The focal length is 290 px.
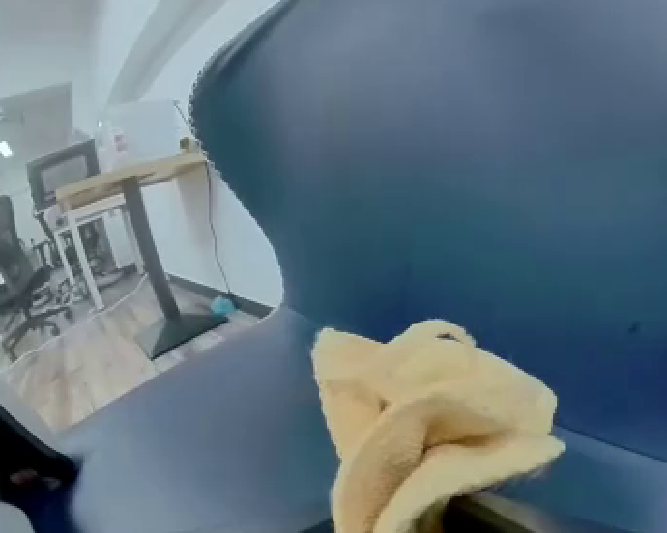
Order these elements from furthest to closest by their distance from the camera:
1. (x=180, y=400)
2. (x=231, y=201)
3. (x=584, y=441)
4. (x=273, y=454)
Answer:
(x=231, y=201)
(x=180, y=400)
(x=273, y=454)
(x=584, y=441)

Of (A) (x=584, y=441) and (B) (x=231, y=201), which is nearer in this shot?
(A) (x=584, y=441)

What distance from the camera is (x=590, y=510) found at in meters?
0.063

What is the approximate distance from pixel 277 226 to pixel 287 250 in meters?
0.022

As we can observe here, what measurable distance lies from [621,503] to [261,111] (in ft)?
1.110

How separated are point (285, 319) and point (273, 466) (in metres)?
0.169

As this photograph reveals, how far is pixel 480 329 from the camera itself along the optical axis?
143mm

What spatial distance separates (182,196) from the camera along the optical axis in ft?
5.048

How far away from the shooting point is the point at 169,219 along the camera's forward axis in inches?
70.07

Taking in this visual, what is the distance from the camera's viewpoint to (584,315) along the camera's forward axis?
9.7 centimetres

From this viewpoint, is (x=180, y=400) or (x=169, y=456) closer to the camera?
(x=169, y=456)

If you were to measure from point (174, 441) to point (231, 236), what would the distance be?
1182mm

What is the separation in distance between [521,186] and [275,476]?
0.627 ft

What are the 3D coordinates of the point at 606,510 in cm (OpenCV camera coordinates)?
(11.4, 10.2, 5.9)

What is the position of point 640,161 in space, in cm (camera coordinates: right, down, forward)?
(10.6, -4.8, 7.1)

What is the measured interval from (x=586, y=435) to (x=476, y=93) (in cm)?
18.2

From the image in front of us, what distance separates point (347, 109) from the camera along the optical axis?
0.180 metres

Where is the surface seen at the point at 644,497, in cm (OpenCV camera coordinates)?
(13.6, 9.8, 5.4)

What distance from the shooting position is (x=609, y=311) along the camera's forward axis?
0.087 m

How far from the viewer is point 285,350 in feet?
0.822

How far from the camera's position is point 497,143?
0.380ft

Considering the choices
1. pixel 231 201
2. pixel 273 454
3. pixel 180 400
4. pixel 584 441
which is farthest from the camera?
pixel 231 201
